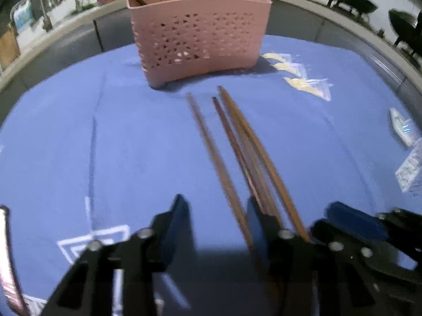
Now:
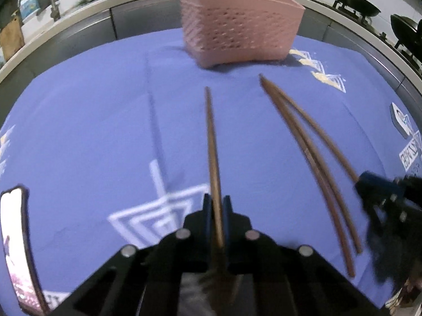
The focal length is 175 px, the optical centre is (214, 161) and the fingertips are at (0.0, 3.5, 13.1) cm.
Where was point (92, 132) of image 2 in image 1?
[50, 160]
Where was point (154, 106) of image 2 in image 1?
[96, 135]
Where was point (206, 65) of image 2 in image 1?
[155, 84]
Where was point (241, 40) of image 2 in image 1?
[194, 51]
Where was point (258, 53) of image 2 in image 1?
[215, 64]
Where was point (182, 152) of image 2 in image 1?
[109, 188]
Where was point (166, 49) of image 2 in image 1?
[126, 67]
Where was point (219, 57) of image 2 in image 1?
[167, 75]
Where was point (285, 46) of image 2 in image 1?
[251, 50]
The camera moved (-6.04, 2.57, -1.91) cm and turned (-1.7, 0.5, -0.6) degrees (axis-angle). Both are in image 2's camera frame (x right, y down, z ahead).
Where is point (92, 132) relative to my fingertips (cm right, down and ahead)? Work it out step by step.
Match in image 1: (50, 160)
Lens distortion: too large to triangulate
Depth: about 14.7 cm
Right of the camera: about -12.7 cm
Down from the camera: about -3.0 cm
From the fingertips = (right, down, depth) - fingertips = (-12.7, -3.0, 14.7) - (0.0, 3.5, 13.1) = (-12.7, -6.5, 1.6) cm
Between the fingers? no
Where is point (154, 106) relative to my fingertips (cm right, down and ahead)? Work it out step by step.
Match in image 1: (96, 135)
Lens distortion: too large to triangulate
Depth: about 16.7 cm
Right of the camera: about -6.2 cm
Down from the camera: about -5.7 cm
From the fingertips = (right, down, depth) - fingertips = (-6.2, -5.7, 16.7) - (0.0, 3.5, 13.1) = (-6.2, -9.2, 3.6) cm
Between the fingers? no
